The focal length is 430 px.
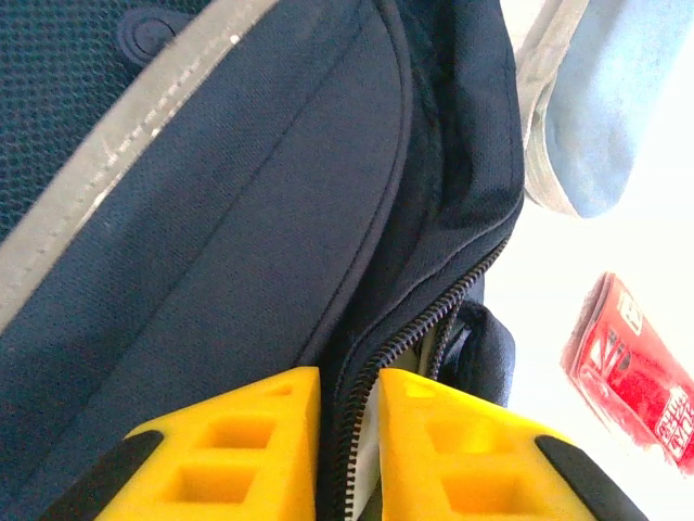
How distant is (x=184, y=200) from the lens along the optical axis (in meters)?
0.088

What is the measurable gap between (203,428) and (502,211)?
3.32 inches

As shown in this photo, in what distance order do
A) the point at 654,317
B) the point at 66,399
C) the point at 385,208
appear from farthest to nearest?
the point at 654,317 → the point at 385,208 → the point at 66,399

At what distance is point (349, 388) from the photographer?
0.092 meters

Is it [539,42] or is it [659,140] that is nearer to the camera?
[539,42]

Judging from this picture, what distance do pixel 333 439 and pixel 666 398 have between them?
0.880 feet

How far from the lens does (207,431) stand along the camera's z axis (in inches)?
2.63

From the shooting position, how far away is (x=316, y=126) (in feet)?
0.346

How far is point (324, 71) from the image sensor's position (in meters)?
0.105

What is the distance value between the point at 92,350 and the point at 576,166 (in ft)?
0.692

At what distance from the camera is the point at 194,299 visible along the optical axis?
0.295 feet

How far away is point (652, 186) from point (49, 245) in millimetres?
345

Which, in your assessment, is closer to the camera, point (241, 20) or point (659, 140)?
point (241, 20)

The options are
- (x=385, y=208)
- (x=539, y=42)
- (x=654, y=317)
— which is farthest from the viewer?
(x=654, y=317)

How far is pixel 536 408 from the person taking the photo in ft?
0.715

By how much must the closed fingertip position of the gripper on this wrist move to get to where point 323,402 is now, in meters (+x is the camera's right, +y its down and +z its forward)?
(-0.006, 0.003, 0.002)

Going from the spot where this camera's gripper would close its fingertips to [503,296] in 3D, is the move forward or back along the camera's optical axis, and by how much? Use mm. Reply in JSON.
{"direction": "forward", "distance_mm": 118}

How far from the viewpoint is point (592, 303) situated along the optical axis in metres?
0.248

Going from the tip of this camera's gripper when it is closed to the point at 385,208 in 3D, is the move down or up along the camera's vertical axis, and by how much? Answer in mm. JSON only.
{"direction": "up", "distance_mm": 42}

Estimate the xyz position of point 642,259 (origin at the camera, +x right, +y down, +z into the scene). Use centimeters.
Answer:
(19.6, 0.1, 27.8)

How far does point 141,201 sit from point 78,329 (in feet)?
0.089

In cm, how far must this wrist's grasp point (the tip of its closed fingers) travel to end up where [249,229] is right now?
4.3

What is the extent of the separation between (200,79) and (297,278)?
4.7cm

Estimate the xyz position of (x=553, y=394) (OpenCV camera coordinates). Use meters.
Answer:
(0.111, 0.073, 0.225)

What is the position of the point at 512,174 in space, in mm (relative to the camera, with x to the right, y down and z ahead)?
(44, -22, 112)

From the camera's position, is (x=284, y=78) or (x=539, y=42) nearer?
(x=284, y=78)

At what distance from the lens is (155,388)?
8.7 cm
